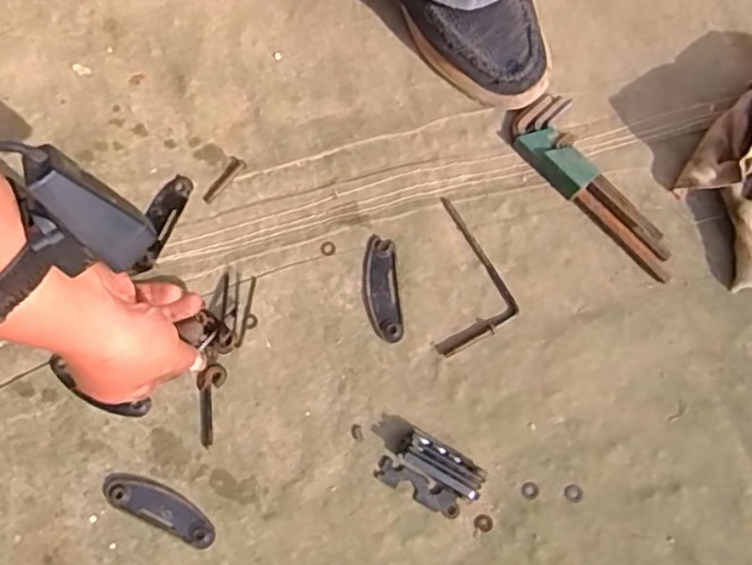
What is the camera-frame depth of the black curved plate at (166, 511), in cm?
48.5
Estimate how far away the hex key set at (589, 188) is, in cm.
53.3
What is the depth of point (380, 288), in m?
0.522
